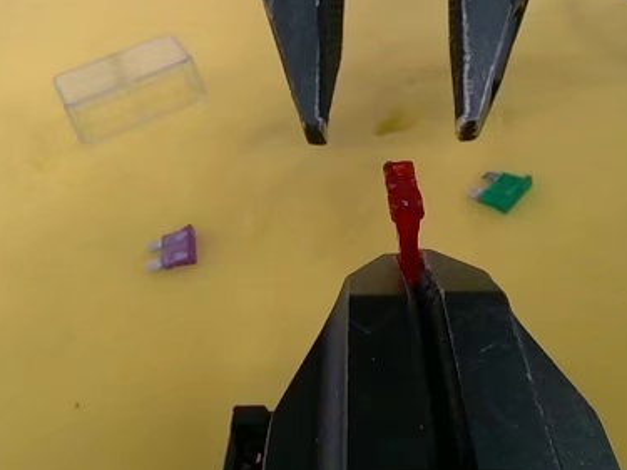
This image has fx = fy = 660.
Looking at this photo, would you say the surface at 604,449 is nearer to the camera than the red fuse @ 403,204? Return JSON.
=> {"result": true}
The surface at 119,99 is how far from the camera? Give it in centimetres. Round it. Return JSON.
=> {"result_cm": 33}
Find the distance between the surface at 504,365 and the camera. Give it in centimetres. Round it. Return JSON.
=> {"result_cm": 7}
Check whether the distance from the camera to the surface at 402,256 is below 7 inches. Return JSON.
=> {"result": true}
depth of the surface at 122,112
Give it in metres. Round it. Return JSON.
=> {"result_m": 0.33}
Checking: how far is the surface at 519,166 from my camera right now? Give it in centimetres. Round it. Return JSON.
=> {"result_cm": 24}
